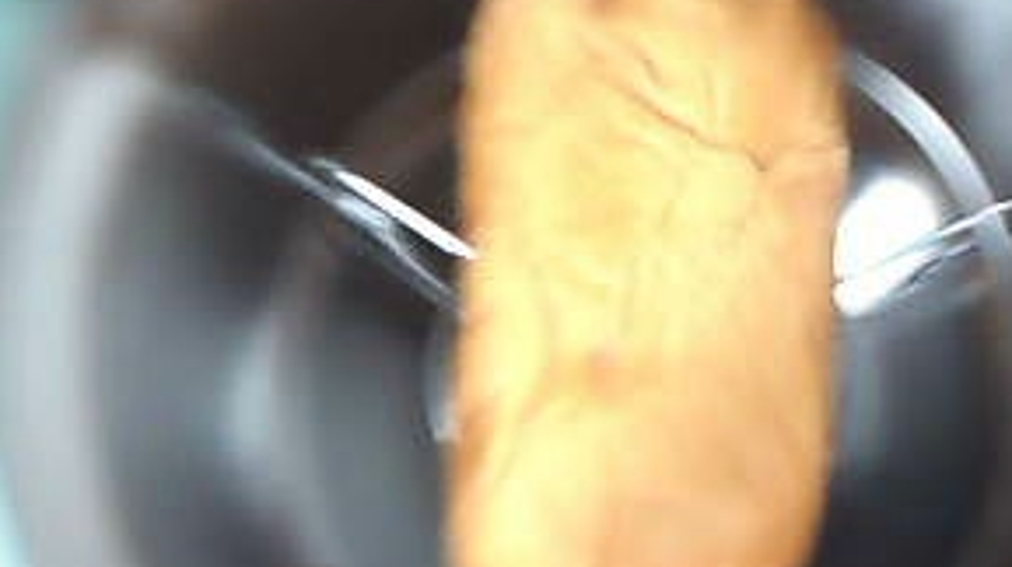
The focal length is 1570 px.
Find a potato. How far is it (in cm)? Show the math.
Position in the image: (639, 271)
Endpoints: (465, 274), (832, 287)
Size in the image = sqrt((832 - 465)^2 + (287 - 274)^2) = 367 px
Physical size: about 4.1 cm
Distance = focal length * physical size / size in the image = 1570 * 4.1 / 367 = 17.5 cm
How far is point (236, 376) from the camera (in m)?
0.21
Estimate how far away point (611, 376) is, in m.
0.17
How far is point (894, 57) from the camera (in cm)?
21.6
